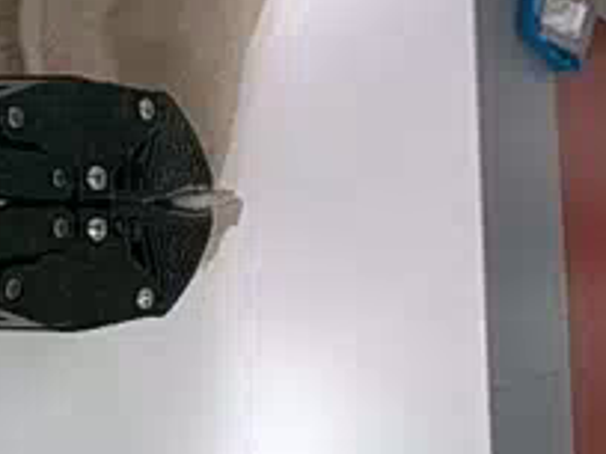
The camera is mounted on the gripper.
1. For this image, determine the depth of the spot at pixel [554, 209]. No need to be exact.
204 cm
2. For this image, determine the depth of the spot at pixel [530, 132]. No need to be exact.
198 cm
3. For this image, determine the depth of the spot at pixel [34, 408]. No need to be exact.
28 cm
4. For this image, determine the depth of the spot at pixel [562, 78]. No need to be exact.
214 cm
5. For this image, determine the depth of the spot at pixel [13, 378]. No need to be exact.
27 cm
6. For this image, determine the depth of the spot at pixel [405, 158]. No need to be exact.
42 cm
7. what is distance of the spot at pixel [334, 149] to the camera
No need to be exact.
38 cm
